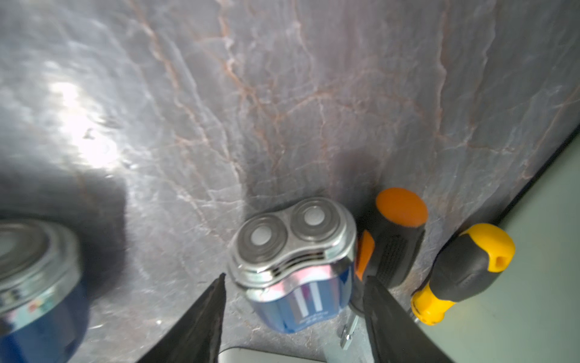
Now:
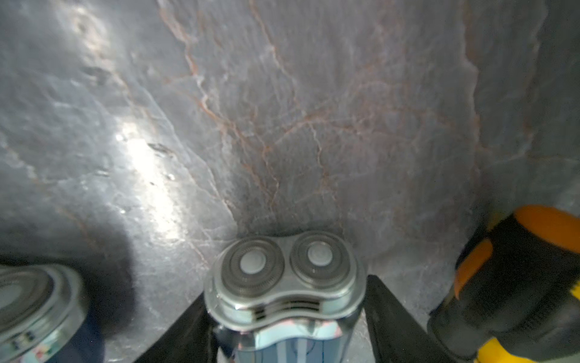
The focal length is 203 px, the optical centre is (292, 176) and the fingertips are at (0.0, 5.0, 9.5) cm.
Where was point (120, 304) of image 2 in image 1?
[108, 266]
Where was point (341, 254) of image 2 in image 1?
[331, 211]
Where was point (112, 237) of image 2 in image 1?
[111, 194]
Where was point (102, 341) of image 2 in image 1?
[88, 304]
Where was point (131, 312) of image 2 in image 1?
[119, 274]
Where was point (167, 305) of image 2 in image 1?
[159, 266]
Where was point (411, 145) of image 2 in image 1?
[393, 127]
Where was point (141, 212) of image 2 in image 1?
[148, 169]
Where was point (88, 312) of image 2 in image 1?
[84, 271]
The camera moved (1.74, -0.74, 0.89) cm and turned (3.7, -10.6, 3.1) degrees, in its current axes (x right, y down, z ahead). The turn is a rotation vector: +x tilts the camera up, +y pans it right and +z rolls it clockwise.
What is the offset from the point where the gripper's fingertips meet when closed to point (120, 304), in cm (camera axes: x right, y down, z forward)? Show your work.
In image 1: (108, 266)
Lens distortion: small
Corrected for the turn = (108, 266) rotated by (-3.7, 10.6, -3.1) degrees = (168, 277)
Parallax in x = 168 − 120 = 48 px
Pixels from centre = 168 − 292 = -124 px
Depth = (focal length × move right − pixels from centre × move ahead) ÷ parallax = (203 × 1.74 − (-124) × 0.89) ÷ 48 = (353.22 − (-110.36)) ÷ 48 = 463.58 ÷ 48 = 9.7 cm
Right of the camera ≈ -8.2 cm
Down from the camera ≈ 5.7 cm
From the fingertips = (right, down, depth) − fingertips = (-8.2, 5.7, 9.7) − (0.0, 5.0, 9.5) = (-8.2, 0.7, 0.2) cm
Between the fingers? no
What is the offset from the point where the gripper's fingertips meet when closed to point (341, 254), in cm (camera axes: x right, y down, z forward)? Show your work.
In image 1: (331, 211)
Lens distortion: small
Corrected for the turn = (331, 211) rotated by (-3.7, 10.6, -3.1) degrees = (375, 224)
Parallax in x = 375 − 341 = 34 px
Pixels from centre = 375 − 292 = 83 px
Depth = (focal length × move right − pixels from centre × move ahead) ÷ parallax = (203 × 1.74 − 83 × 0.89) ÷ 34 = (353.22 − 73.87) ÷ 34 = 279.35 ÷ 34 = 8.2 cm
Right of the camera ≈ 2.0 cm
Down from the camera ≈ 3.0 cm
From the fingertips = (right, down, depth) − fingertips = (2.0, 3.0, 8.2) − (0.0, 5.0, 9.5) = (2.0, -2.0, -1.3) cm
Between the fingers? no
